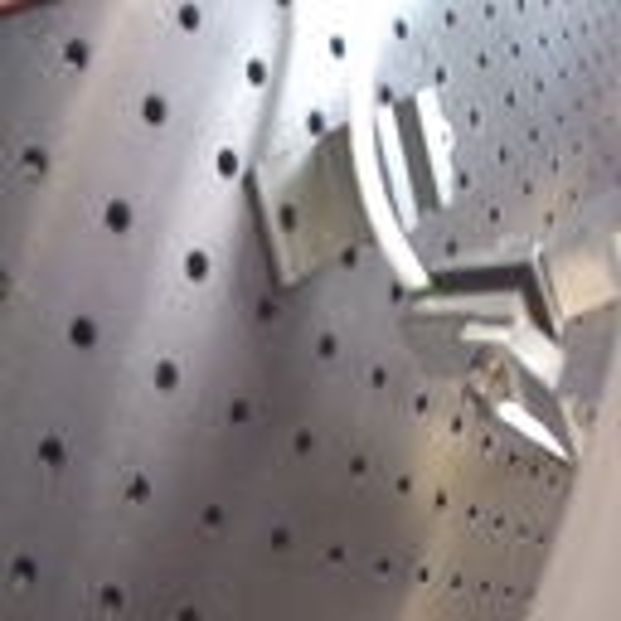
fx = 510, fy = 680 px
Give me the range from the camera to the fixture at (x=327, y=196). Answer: 0.160 m
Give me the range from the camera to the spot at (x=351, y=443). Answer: 0.173 m
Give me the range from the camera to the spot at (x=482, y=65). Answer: 0.221 m
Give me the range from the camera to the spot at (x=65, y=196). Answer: 0.116 m
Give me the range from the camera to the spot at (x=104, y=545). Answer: 0.123 m
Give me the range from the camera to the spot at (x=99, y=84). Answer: 0.120 m
